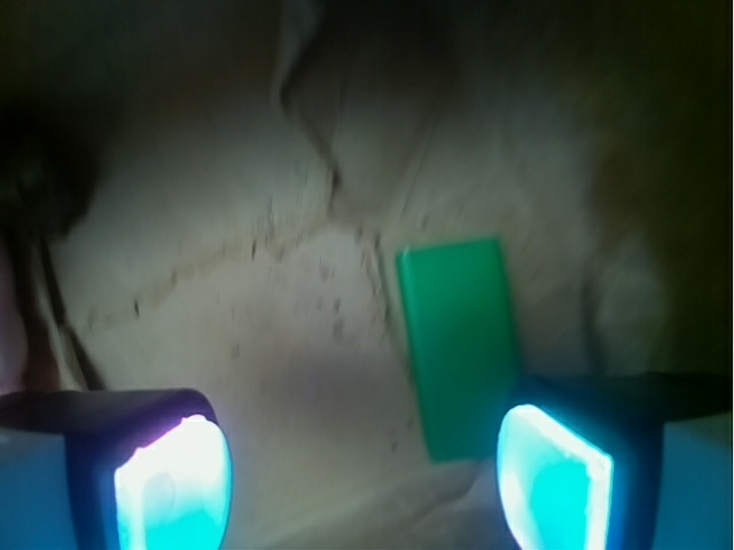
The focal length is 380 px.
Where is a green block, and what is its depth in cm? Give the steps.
Location: (457, 304)
Opposite edges: (448, 245), (480, 458)
Span in the image = √((480 − 448)² + (458 − 245)²) = 215 px
True span ≈ 6.8 cm
Distance from the camera = focal length × true span / span in the image = 380 × 6.8 / 215 = 12.0 cm
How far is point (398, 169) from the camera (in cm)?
12.6
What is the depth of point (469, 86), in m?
0.121
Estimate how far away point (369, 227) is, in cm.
12.8
